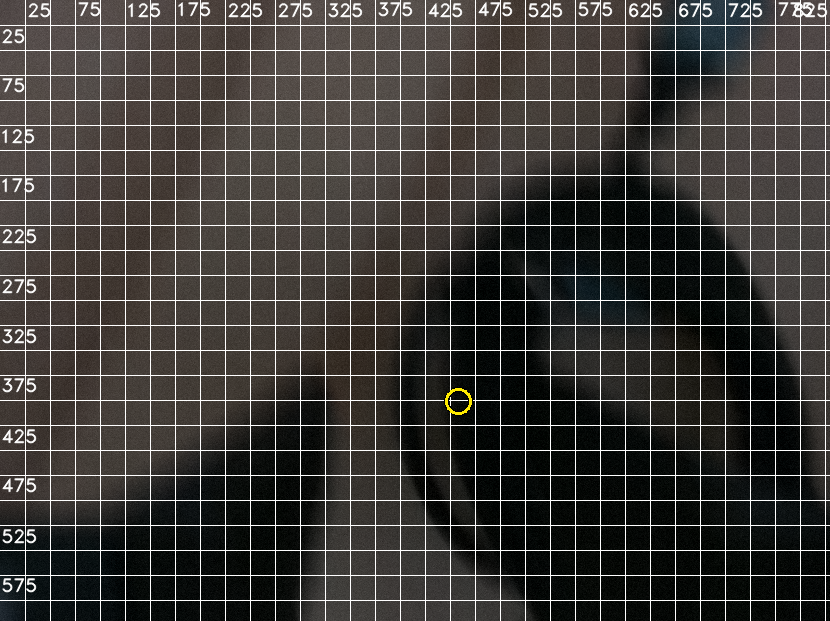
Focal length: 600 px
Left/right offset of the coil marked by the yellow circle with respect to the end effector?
6 millimetres to the right
